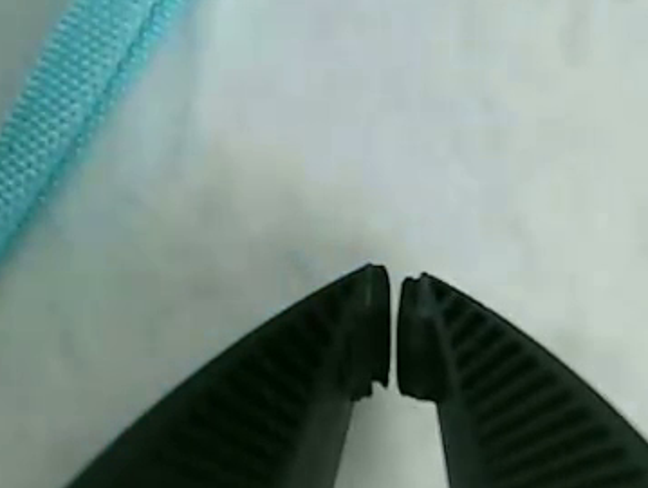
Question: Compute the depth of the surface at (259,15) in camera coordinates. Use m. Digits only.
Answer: 0.169

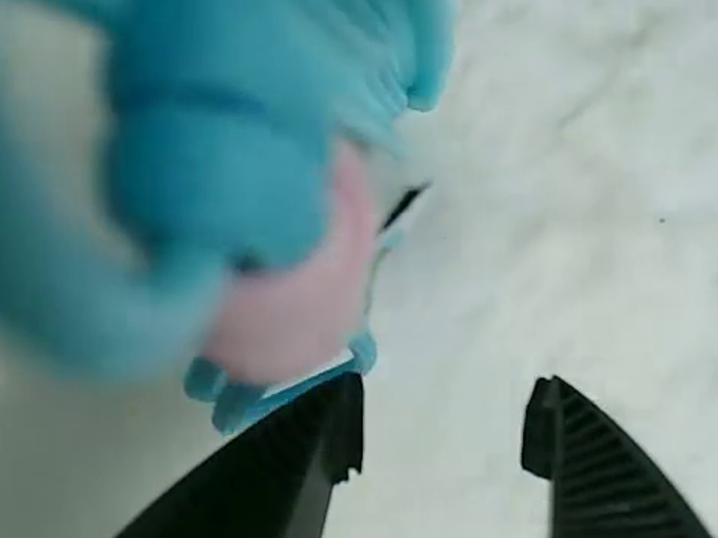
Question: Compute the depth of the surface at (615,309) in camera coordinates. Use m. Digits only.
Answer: 0.205

